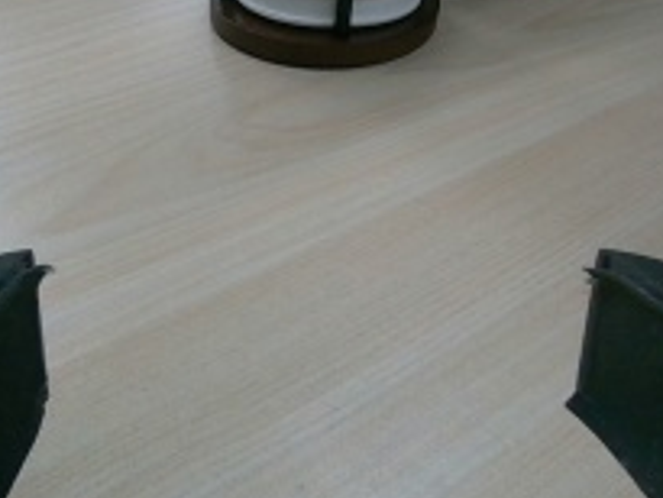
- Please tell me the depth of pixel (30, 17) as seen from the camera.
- Looks like 32.3 cm.
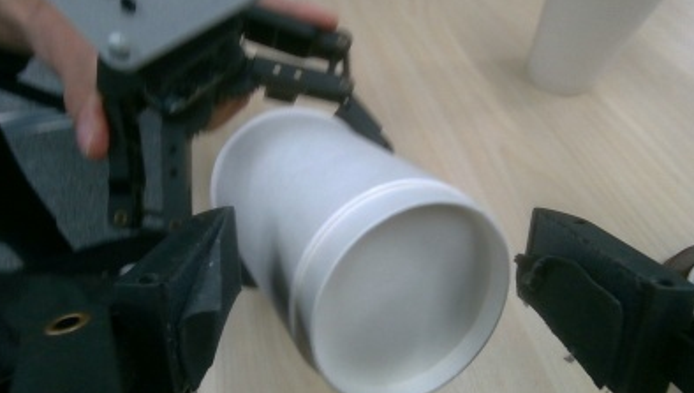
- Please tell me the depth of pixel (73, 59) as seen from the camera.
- Looks like 16.6 cm.
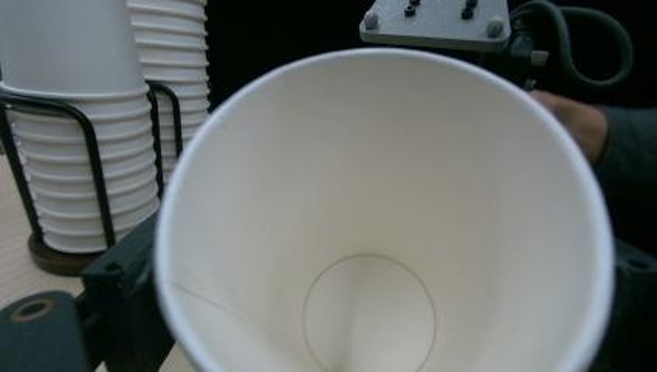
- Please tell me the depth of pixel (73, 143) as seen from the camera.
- Looks like 22.2 cm.
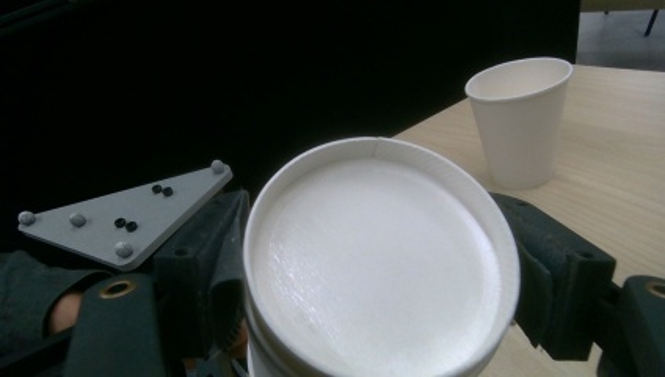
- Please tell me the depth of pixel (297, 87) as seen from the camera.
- Looks like 66.7 cm.
